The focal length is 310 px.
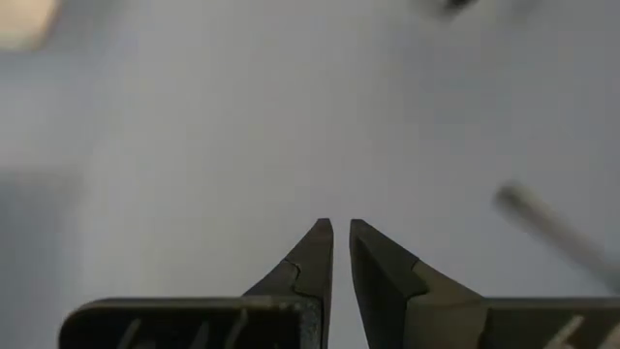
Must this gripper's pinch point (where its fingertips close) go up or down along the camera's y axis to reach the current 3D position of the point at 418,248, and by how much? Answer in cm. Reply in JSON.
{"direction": "down", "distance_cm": 3.3}

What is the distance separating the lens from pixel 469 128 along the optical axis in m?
0.245

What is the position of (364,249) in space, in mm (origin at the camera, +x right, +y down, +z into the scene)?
(13, 19, 81)

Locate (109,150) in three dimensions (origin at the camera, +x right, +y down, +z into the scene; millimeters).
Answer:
(-171, -23, 262)

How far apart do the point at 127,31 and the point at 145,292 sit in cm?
23.0

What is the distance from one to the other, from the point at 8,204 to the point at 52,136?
65 mm

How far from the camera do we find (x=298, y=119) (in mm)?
256

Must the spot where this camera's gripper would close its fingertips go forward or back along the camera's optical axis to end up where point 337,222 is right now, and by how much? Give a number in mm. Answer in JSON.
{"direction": "forward", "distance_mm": 128}

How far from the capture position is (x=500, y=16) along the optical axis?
26.2cm

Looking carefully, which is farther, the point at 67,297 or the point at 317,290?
the point at 67,297

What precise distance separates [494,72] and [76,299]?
37.6 cm

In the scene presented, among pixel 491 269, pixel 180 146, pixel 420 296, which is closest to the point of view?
pixel 420 296

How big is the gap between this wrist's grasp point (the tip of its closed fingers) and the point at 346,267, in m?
0.130

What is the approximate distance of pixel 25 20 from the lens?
24.6cm

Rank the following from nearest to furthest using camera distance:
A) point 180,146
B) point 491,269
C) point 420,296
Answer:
point 420,296, point 491,269, point 180,146

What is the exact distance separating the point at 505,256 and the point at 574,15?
0.684ft

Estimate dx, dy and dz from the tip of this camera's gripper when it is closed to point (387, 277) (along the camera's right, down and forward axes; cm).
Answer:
(0.6, 0.2, -4.3)

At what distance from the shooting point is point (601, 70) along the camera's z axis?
0.810 ft

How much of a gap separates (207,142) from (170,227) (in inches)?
2.88

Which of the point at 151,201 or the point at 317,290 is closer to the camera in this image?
the point at 317,290

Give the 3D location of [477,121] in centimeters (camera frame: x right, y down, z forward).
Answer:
(12.9, -4.4, 24.6)

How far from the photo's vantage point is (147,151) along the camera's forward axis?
0.259 metres

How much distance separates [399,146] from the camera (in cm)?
24.6

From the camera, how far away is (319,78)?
0.263 m

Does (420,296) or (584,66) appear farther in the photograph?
(584,66)

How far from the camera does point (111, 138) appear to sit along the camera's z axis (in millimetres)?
264

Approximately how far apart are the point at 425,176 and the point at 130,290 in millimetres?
242
